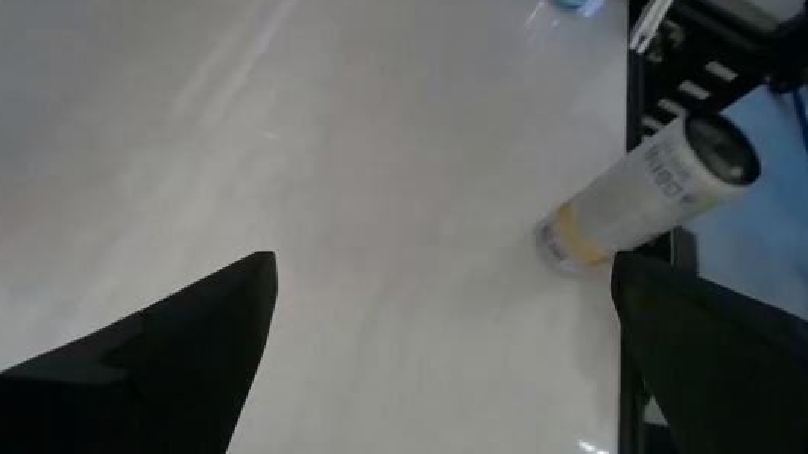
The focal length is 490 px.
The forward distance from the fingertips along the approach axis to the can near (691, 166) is 169 mm.
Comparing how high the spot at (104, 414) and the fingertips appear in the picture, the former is lower.
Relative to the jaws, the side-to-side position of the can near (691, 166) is 158 mm to the right.
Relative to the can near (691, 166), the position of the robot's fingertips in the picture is lower.
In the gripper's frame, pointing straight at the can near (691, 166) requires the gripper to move down.
